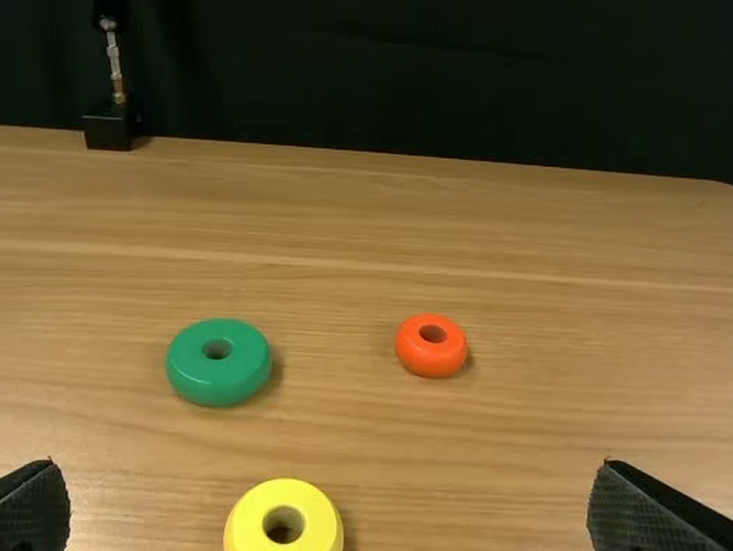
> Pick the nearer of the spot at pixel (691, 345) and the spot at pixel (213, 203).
The spot at pixel (691, 345)
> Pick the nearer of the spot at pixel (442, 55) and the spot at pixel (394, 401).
The spot at pixel (394, 401)
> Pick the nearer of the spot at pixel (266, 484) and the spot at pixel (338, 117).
The spot at pixel (266, 484)
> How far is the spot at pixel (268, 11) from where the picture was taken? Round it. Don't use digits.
Twenty-five inches
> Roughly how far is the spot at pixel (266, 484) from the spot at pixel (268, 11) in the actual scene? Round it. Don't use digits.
Twenty-three inches
